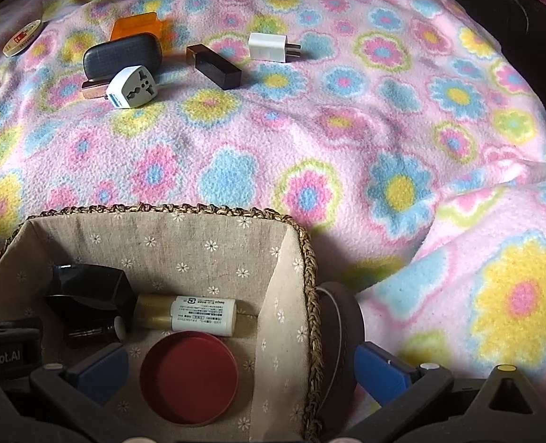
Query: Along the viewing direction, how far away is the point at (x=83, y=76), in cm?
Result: 34.7 cm.
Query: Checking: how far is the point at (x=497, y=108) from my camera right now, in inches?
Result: 12.0 in.
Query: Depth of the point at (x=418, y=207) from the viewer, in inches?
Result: 9.6 in.
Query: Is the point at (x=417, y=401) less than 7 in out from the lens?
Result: Yes.
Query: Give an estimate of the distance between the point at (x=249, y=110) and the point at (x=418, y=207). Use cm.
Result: 15.9 cm.
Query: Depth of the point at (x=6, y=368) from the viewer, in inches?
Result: 3.8 in.
